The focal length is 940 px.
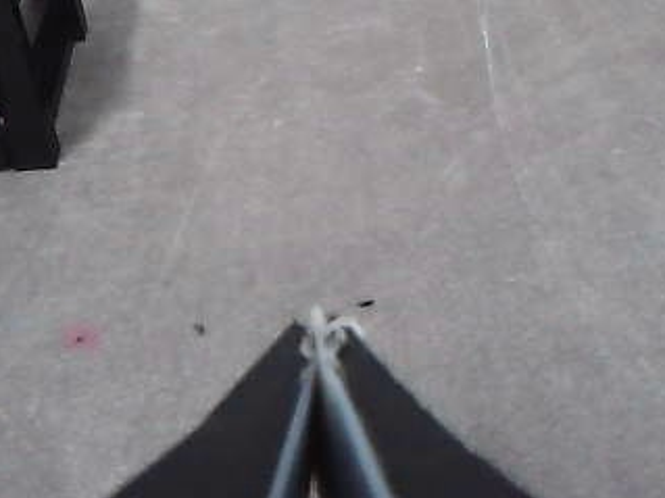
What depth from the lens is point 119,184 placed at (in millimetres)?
352

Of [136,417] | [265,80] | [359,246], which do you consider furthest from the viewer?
[265,80]

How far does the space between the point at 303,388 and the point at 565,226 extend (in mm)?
228

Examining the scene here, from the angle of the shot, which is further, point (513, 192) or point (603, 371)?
point (513, 192)

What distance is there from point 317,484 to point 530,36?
1.092 ft

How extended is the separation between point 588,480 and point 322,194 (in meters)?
0.140

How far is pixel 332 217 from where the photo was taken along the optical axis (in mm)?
330

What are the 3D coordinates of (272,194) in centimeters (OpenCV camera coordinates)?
(-2.2, -2.0, 34.2)

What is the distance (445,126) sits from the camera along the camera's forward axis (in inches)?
14.51

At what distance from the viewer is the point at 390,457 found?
0.305 ft

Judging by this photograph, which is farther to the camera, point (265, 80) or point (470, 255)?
point (265, 80)

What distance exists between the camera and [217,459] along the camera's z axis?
0.299 feet

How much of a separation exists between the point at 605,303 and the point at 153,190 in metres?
0.164

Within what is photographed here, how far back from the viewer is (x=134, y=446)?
0.261 meters

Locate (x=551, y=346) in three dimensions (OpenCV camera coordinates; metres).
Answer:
(0.064, 0.028, 0.280)

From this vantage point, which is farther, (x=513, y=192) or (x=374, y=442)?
(x=513, y=192)

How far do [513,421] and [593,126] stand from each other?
0.149 m

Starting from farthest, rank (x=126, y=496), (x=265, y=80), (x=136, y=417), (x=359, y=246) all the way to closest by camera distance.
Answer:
(x=265, y=80)
(x=359, y=246)
(x=136, y=417)
(x=126, y=496)

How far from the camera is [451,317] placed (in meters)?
0.291

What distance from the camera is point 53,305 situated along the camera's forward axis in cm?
30.4

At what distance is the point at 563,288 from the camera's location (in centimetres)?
29.7

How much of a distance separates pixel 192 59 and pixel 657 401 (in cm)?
25.4

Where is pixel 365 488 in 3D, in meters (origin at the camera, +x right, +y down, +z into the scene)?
(0.003, 0.023, 0.093)
